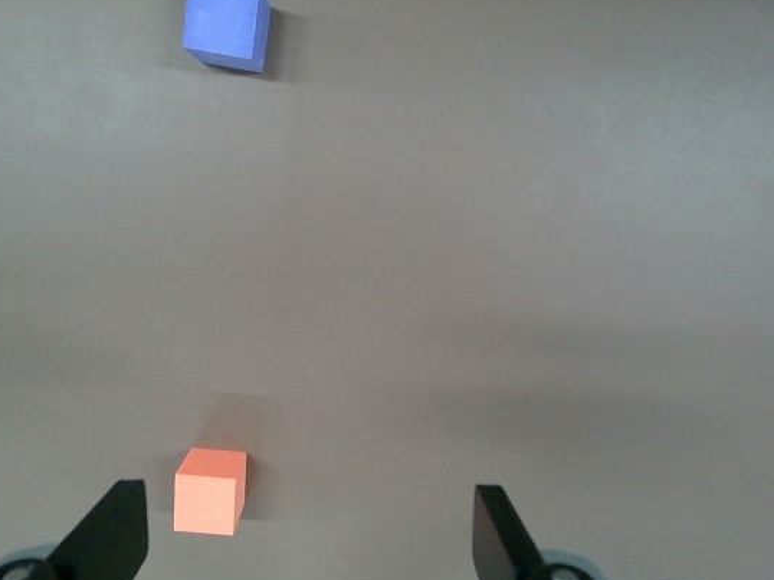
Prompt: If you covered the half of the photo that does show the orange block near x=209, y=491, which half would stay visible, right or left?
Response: right

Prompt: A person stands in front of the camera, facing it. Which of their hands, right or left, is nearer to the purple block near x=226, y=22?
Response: right

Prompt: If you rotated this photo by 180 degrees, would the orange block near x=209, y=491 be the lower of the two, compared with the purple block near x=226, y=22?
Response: no

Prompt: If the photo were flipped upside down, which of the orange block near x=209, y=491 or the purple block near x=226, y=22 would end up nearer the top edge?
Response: the orange block

